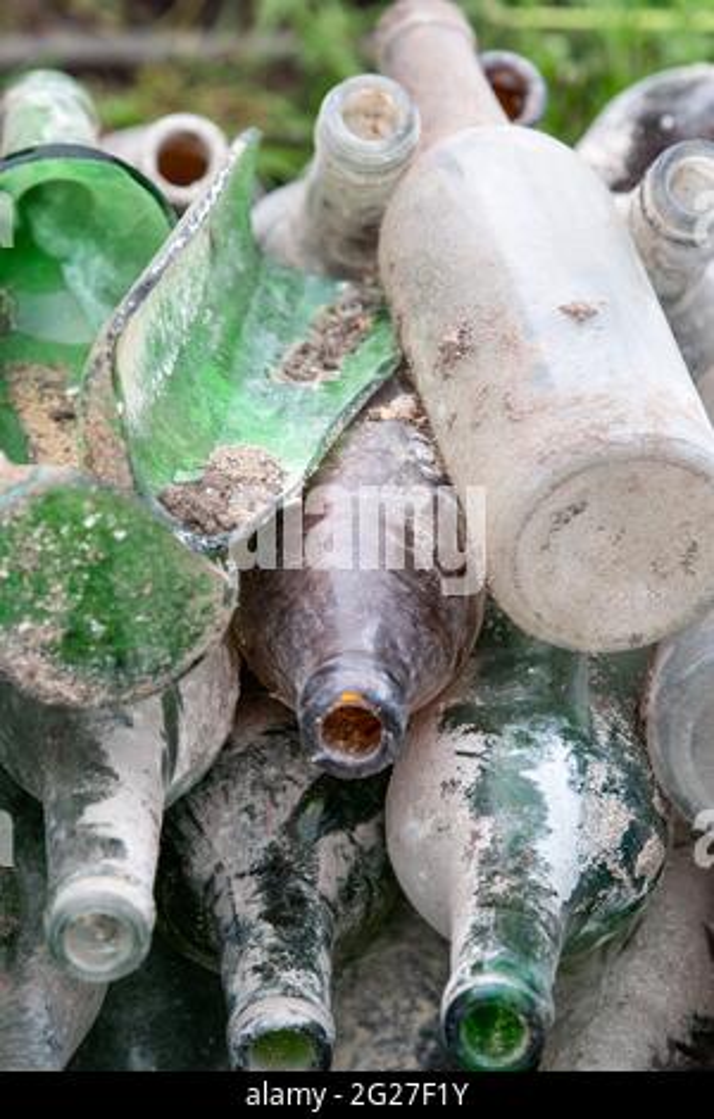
Q: will need to grip the bottle neck at (105, 841), how wide is it
(in mm)
A: Around 31 mm
Q: Camera distance of the brown glass bottle at (367, 594) in mm?
A: Around 919 mm
Q: In the real world, how long is the dirt clump at (227, 491) in mm?
A: Around 35 mm
Q: What distance is the dirt clump at (227, 491) from the camera at in mm?
A: Around 932 mm
